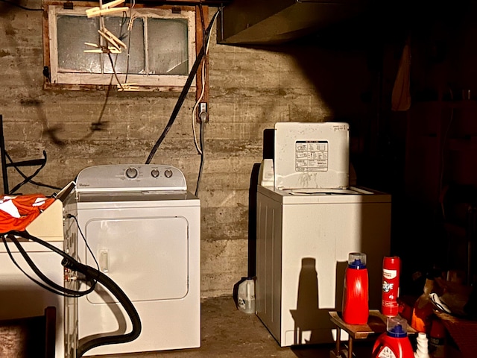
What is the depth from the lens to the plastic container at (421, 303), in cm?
258.4
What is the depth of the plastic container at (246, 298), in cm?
384.8
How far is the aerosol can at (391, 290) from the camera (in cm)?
268.8
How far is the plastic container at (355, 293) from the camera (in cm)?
265.0
